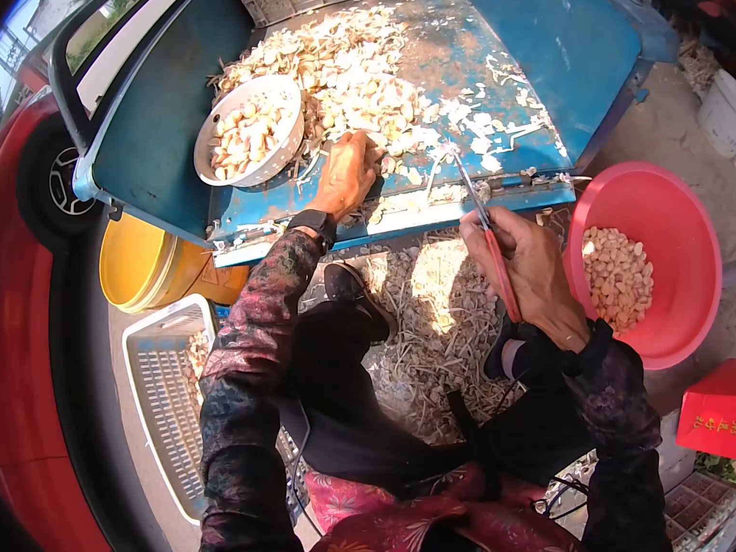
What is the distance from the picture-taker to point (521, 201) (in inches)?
14.35

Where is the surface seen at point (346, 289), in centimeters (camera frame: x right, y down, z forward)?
(-5.2, 3.1, 69.6)

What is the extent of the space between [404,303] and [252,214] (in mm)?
421

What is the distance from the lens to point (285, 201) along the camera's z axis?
1.395ft

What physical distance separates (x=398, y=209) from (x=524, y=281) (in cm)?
22.0

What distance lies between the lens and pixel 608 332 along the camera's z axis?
197mm

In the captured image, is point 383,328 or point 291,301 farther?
point 383,328

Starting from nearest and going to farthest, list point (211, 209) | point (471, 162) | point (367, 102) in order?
point (471, 162)
point (367, 102)
point (211, 209)

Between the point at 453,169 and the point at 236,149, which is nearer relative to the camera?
the point at 453,169

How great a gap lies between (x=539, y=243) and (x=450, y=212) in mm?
186

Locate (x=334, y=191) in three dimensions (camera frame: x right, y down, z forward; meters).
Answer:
(-0.039, -0.097, 0.330)

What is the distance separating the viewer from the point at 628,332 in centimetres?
48.6

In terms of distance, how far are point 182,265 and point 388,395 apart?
567mm

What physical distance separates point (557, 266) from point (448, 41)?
1.641 ft

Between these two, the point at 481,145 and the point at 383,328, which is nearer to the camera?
the point at 481,145

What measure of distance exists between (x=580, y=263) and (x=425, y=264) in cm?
39.9

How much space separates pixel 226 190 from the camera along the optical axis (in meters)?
0.46

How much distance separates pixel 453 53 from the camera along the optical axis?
42.0 cm

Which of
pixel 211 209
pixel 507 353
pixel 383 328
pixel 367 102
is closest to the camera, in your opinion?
pixel 367 102

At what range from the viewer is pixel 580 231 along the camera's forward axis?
372mm

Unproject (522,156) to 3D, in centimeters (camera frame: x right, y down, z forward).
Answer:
(22.0, -17.0, 35.6)

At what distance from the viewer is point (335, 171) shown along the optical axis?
0.34 meters

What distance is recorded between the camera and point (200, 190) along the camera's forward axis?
0.44m
